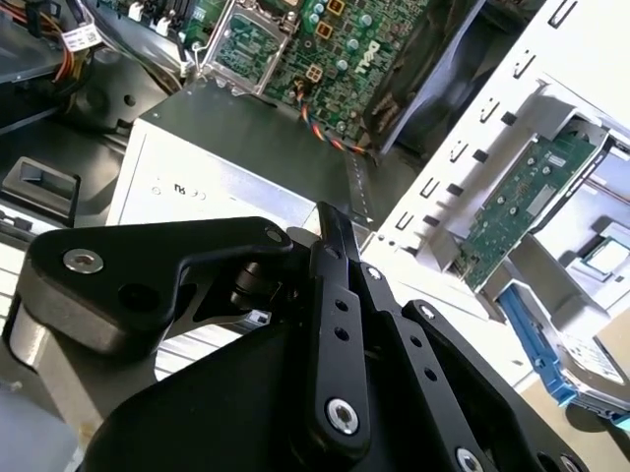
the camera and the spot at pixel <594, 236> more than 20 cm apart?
Yes
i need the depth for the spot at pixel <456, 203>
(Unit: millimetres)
389
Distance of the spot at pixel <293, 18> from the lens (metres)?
0.294
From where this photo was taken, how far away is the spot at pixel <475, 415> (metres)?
0.091
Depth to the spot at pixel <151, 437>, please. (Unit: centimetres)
5.3
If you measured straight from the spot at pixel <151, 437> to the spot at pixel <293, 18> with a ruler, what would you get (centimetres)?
30.9
